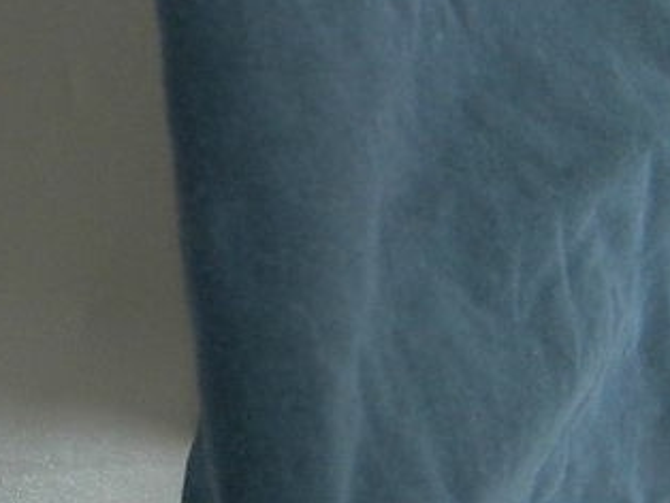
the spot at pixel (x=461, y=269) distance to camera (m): 0.248
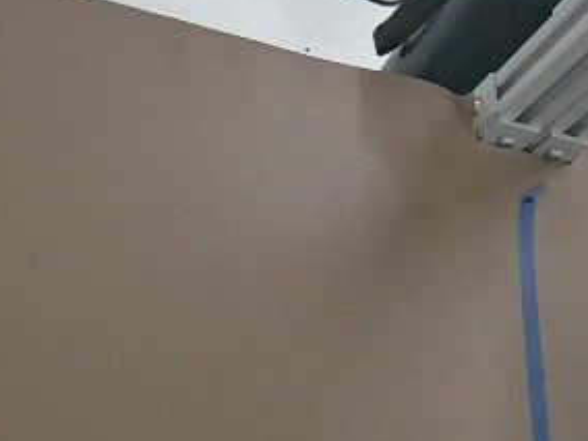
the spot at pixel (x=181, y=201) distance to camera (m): 0.456
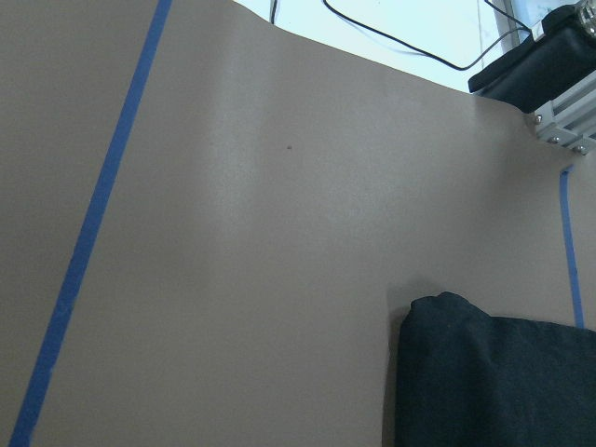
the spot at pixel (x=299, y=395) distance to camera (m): 0.280
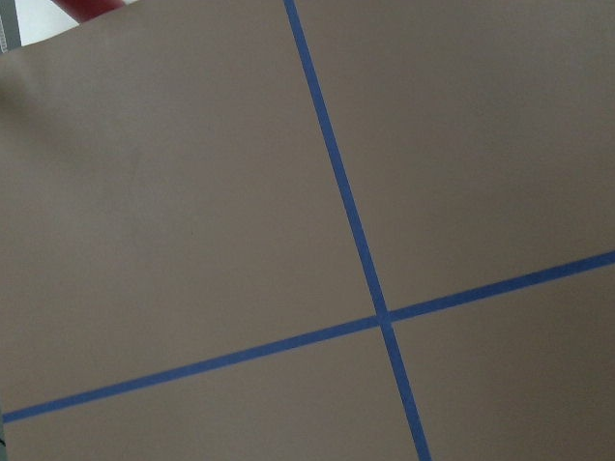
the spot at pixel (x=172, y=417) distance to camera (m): 0.411
